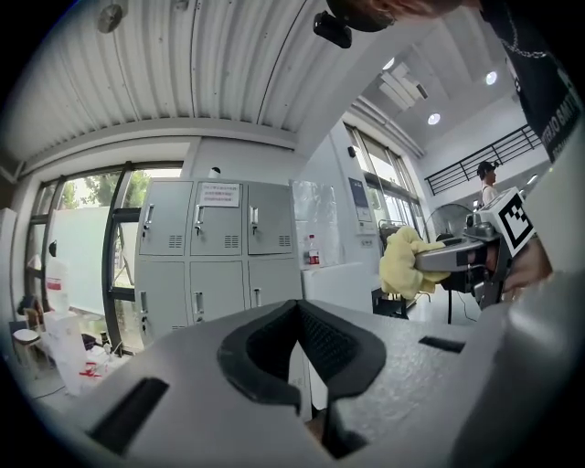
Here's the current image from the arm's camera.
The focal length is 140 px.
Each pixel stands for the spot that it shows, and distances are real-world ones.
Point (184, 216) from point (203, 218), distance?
About 10.9 centimeters.
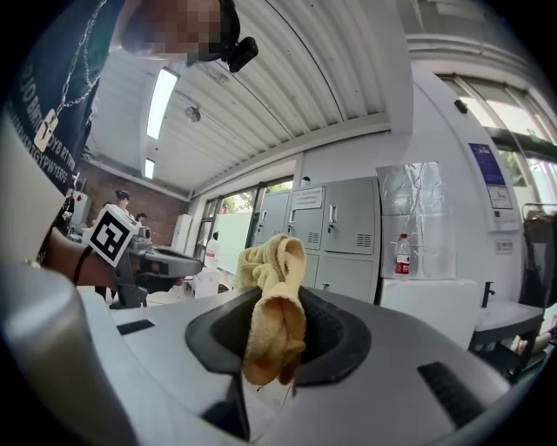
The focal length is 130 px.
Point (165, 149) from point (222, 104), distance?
About 197.1 centimeters.
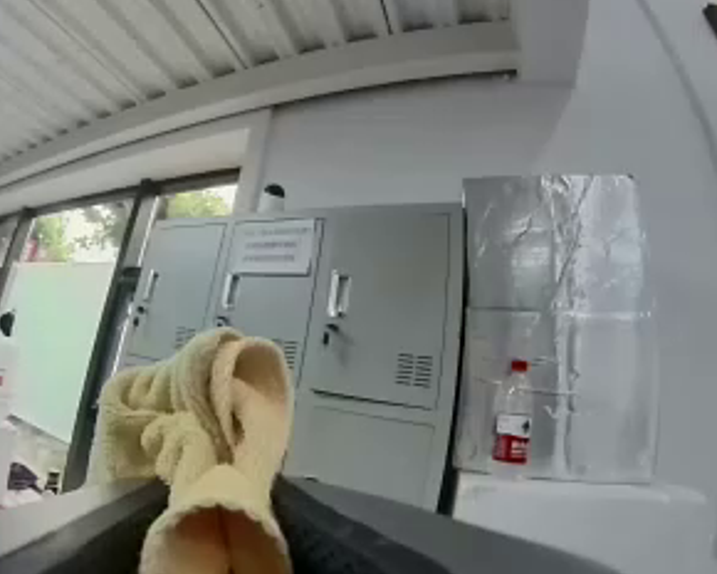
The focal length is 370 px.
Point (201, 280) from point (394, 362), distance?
About 56.2 centimeters.
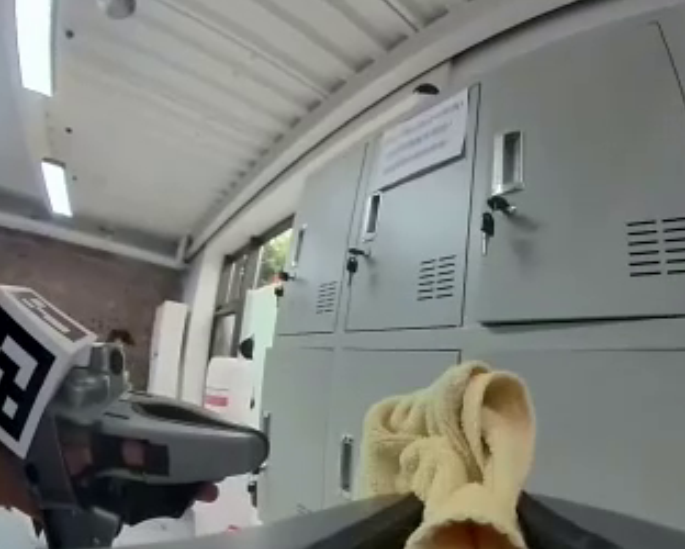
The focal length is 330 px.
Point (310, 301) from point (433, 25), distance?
About 149.7 centimeters.
